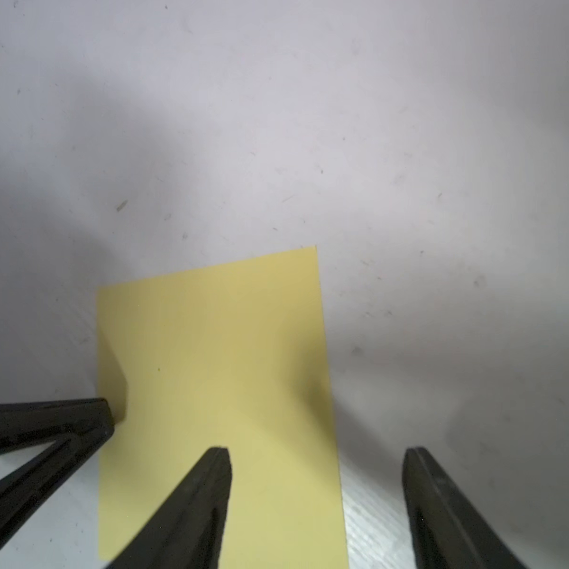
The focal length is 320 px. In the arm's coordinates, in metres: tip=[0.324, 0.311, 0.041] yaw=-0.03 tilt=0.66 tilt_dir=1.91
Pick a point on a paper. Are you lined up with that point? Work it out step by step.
Paper: at (213, 366)
Going straight down, the gripper lands at: (337, 434)
Error right in the picture ≈ -0.054 m
Error up in the picture ≈ 0.022 m
Picture right, in the arm's axes = (cos(yaw), sin(yaw)) = (cos(-0.03), sin(-0.03)) = (1.000, -0.030)
Picture up, in the arm's axes = (-sin(yaw), cos(yaw)) = (0.030, 1.000)
Move = error right × picture right + error up × picture up = -0.054 × (1.000, -0.030) + 0.022 × (0.030, 1.000) = (-0.053, 0.024) m
Goal = tip + move = (0.324, 0.311) + (-0.053, 0.024) = (0.271, 0.335) m
Length of the move = √((-0.053)² + 0.024²) = 0.058 m
Lined up (within 0.02 m)? 0.058 ≥ 0.02, so no
